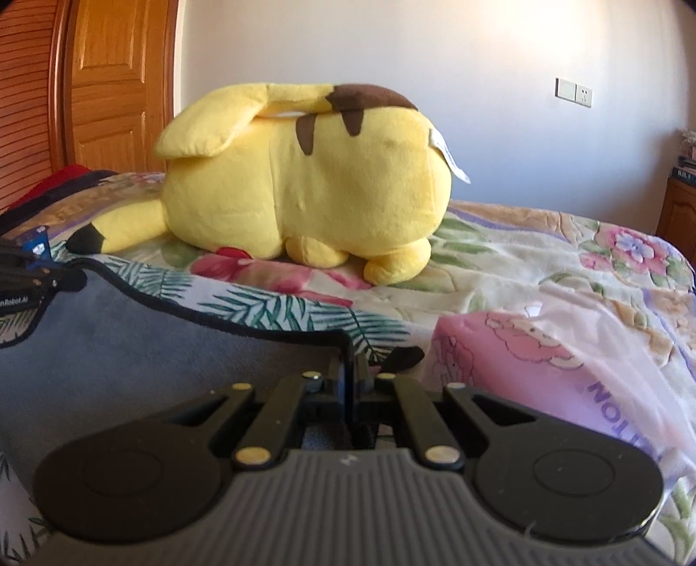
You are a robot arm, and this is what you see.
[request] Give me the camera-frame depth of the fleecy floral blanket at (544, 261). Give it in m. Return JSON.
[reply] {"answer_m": 0.395}
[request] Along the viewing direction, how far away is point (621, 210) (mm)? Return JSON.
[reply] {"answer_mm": 962}
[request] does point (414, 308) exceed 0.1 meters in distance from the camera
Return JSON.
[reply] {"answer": true}
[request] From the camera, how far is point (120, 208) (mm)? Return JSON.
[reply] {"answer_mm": 330}
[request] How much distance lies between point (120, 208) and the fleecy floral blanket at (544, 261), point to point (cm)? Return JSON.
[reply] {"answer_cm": 57.8}
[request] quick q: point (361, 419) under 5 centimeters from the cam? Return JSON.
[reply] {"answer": false}
